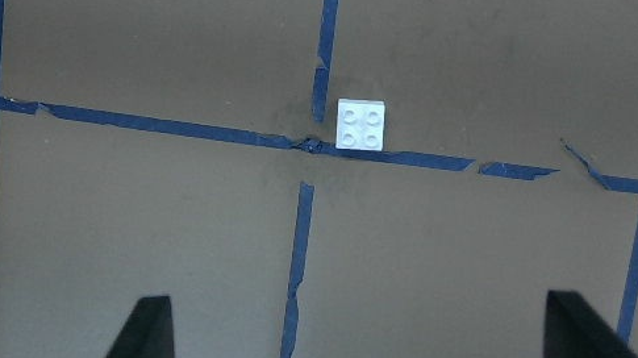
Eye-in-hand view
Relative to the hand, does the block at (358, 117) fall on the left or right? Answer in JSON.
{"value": "right"}
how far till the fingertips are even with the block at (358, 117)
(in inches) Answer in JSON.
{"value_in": 10.1}
